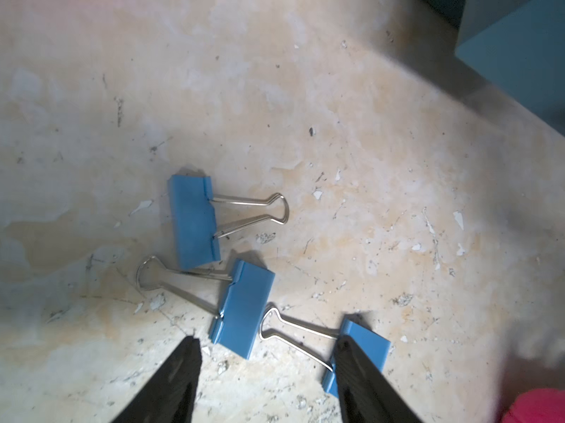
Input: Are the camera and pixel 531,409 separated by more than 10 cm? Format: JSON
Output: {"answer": true}
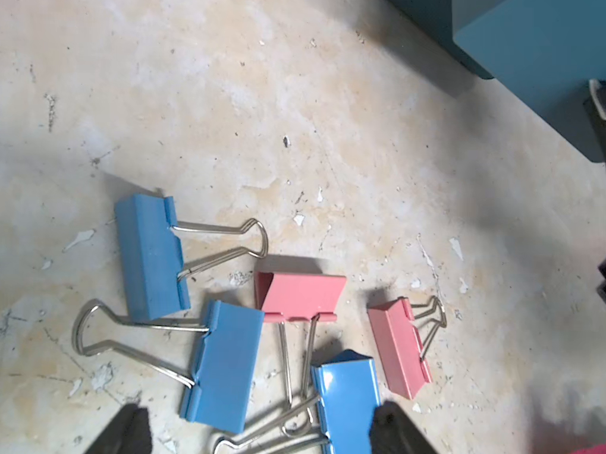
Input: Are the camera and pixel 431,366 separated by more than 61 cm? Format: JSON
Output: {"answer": false}
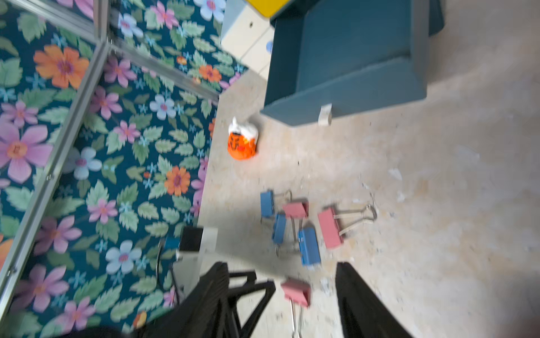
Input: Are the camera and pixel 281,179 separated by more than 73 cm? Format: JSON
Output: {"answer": false}
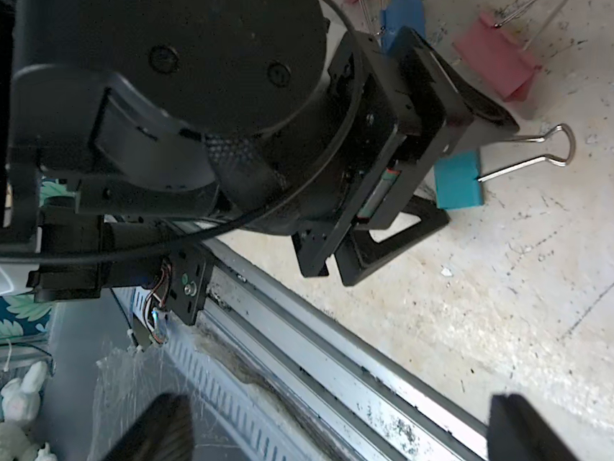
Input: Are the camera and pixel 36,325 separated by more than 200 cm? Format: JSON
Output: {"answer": false}
